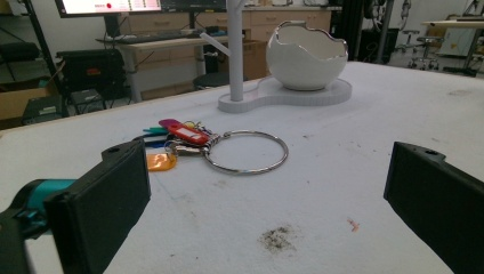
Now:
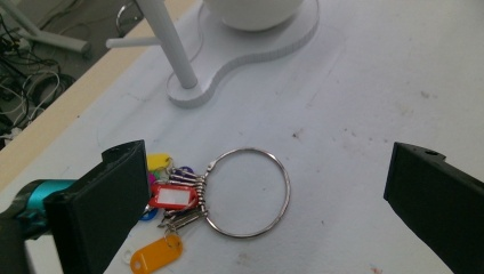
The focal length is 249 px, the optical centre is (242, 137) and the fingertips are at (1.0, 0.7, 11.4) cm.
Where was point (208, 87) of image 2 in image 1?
[248, 101]
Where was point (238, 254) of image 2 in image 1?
[218, 180]
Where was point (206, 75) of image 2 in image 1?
[250, 97]
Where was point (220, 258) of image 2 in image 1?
[201, 179]
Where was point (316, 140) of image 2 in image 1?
[323, 142]
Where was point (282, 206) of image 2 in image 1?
[275, 165]
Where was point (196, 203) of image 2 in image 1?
[203, 142]
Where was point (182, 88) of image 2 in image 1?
[229, 99]
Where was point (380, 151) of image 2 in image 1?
[382, 157]
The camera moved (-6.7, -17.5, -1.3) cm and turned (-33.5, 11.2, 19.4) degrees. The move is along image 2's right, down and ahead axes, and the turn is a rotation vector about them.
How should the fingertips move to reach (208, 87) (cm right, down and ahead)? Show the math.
In image 1: (248, 101)
Lens distortion: small
Without the rotation = (248, 101) rotated by (33.5, -11.2, -19.4) degrees = (144, -75)
Disparity in y = -75 − 87 = -162 px
Pixels from centre = -75 − 137 = -212 px
Depth = (focal length × move down − pixels from centre × move ahead) / disparity = (249 × (-17.5) − (-212) × (-1.3)) / (-162) = (-4357.5 − 275.6) / (-162) = -4633.1 / (-162) = 28.6 cm
Right of the camera = (x − centre x) × depth / focal length = (208 − 242) × 28.6 / 249 = -3.9 cm
Down from the camera = (y − centre y) × depth / focal length = (87 − 137) × 28.6 / 249 = -5.7 cm
Offset = (right, down, depth) − fingertips = (-3.9, -5.7, 28.6) − (1.0, 0.7, 11.4) = (-4.9, -6.4, 17.2) cm
Would the fingertips close on that exact spot? no
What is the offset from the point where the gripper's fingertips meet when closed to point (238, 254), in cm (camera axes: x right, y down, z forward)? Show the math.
In image 1: (218, 180)
Lens distortion: small
Without the rotation = (218, 180) rotated by (33.5, -11.2, -19.4) degrees = (154, 45)
Disparity in y = 45 − 254 = -209 px
Pixels from centre = 45 − 137 = -92 px
Depth = (focal length × move down − pixels from centre × move ahead) / disparity = (249 × (-17.5) − (-92) × (-1.3)) / (-209) = (-4357.5 − 119.6) / (-209) = -4477.1 / (-209) = 21.4 cm
Right of the camera = (x − centre x) × depth / focal length = (238 − 242) × 21.4 / 249 = -0.3 cm
Down from the camera = (y − centre y) × depth / focal length = (254 − 137) × 21.4 / 249 = 10.1 cm
Offset = (right, down, depth) − fingertips = (-0.3, 10.1, 21.4) − (1.0, 0.7, 11.4) = (-1.3, 9.4, 10.0) cm
Would the fingertips close on that exact spot? no
